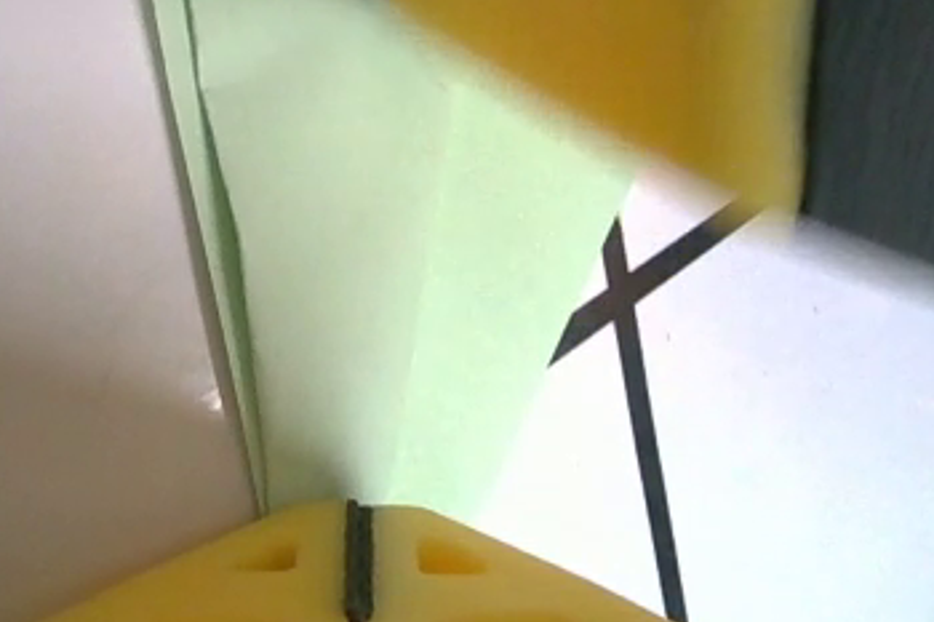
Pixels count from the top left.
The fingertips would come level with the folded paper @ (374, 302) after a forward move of 1.3 centimeters.
